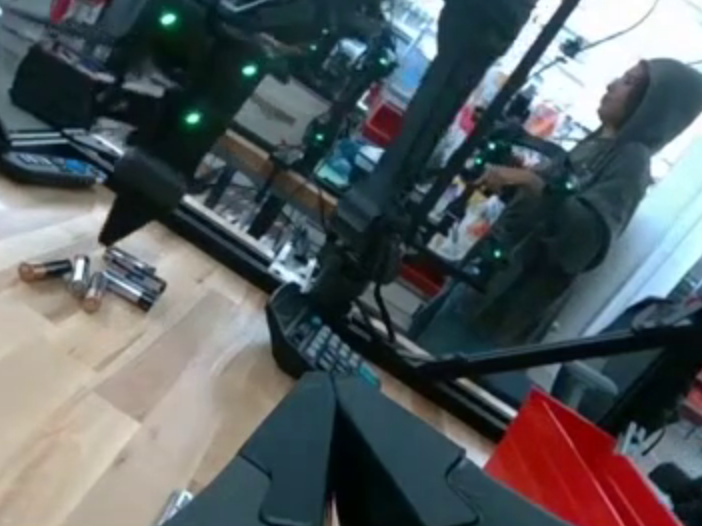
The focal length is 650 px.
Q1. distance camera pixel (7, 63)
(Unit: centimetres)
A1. Approximately 357.6 centimetres.

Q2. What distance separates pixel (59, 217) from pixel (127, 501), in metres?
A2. Best guess: 0.347 metres.

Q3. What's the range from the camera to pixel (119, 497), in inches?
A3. Depth: 13.1 inches.

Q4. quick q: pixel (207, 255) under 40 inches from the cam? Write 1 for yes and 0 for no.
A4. 1

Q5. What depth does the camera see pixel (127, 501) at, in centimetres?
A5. Estimated at 33.2 centimetres.

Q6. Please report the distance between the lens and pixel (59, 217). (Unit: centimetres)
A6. The camera is 58.9 centimetres from pixel (59, 217).

